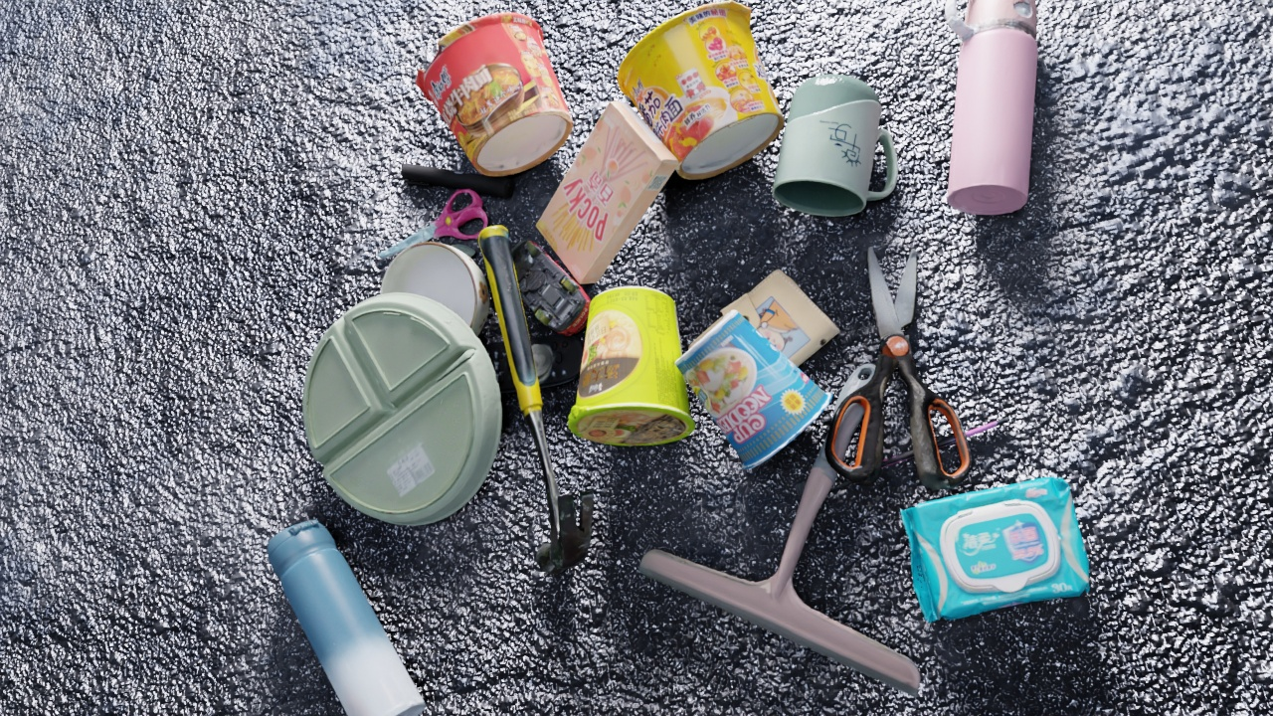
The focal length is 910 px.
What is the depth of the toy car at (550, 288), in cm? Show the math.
Edges: (511, 252), (585, 324)
Actual span across the view: about 10.0 cm
Span in the image = sqrt((585 - 511)^2 + (324 - 252)^2) = 103 px
Depth = focal length * actual span / span in the image = 910 * 10.0 / 103 = 88.3 cm
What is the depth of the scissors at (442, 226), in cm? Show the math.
Edges: (384, 260), (472, 190)
Actual span across the view: about 11.9 cm
Span in the image = sqrt((472 - 384)^2 + (260 - 190)^2) = 112 px
Depth = focal length * actual span / span in the image = 910 * 11.9 / 112 = 96.7 cm
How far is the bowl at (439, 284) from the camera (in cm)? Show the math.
Edges: (389, 263), (489, 307)
Actual span across the view: about 10.9 cm
Span in the image = sqrt((489 - 389)^2 + (307 - 263)^2) = 109 px
Depth = focal length * actual span / span in the image = 910 * 10.9 / 109 = 91.0 cm
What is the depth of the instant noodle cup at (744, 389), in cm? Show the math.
Edges: (701, 335), (794, 439)
Actual span across the view: about 11.8 cm
Span in the image = sqrt((794 - 701)^2 + (439 - 335)^2) = 140 px
Depth = focal length * actual span / span in the image = 910 * 11.8 / 140 = 76.7 cm
